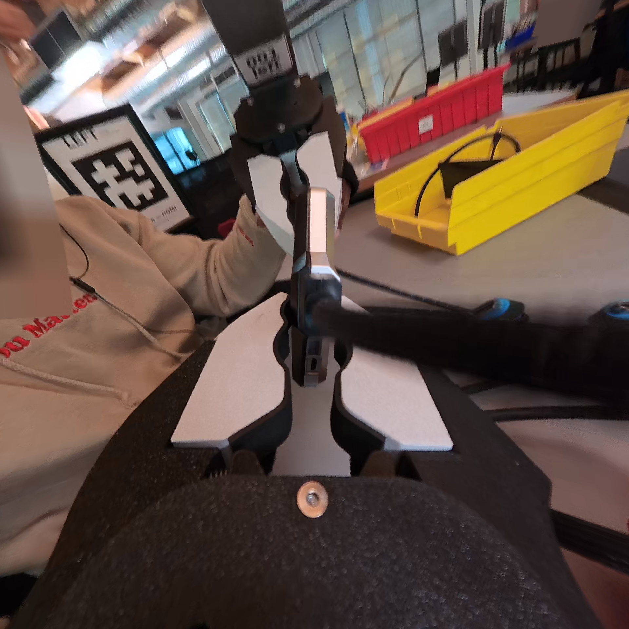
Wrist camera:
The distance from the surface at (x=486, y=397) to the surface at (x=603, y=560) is 17.4 centimeters.
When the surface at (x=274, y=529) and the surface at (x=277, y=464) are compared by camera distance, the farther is the surface at (x=277, y=464).
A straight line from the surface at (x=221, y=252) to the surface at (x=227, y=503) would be 43.4 centimeters long.
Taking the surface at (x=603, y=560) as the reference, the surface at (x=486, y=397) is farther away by 15.6 centimeters.
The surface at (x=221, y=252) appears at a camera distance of 43.6 centimeters.
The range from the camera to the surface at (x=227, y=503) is 4.9 centimeters.
